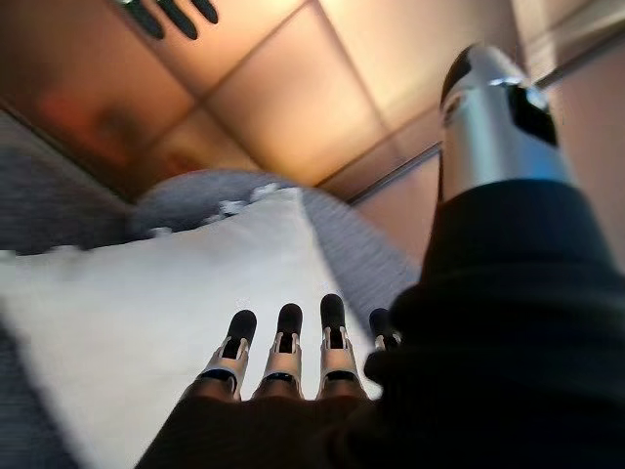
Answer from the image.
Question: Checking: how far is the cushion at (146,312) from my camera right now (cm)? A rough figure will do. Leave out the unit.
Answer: 27

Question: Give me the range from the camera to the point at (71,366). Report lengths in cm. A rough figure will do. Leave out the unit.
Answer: 25

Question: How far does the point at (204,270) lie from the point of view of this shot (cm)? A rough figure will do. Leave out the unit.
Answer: 31

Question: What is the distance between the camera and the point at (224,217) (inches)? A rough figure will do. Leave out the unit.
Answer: 18

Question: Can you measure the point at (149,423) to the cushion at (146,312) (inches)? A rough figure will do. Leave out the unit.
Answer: 4

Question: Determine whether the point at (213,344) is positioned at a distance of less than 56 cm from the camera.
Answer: Yep

